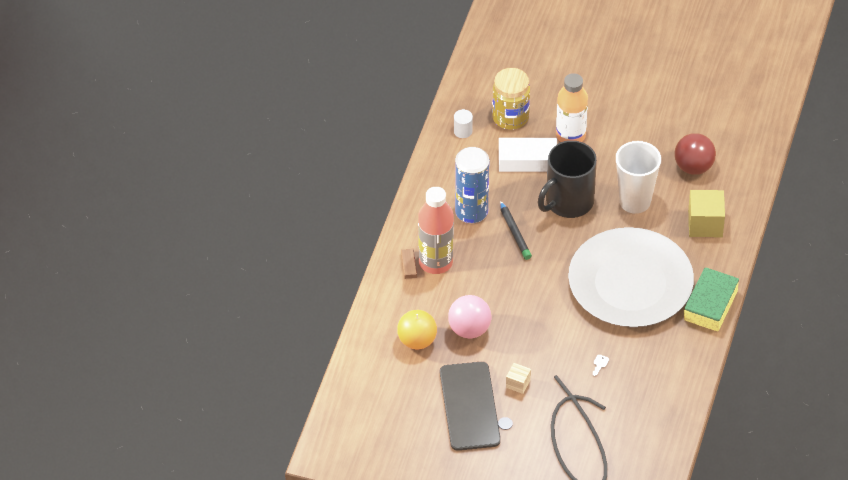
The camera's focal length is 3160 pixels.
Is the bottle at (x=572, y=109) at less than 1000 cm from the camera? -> Yes.
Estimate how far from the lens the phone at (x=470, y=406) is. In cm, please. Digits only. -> 480
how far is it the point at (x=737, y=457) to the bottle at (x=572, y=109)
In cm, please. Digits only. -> 108
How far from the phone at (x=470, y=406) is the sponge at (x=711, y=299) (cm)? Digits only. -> 42
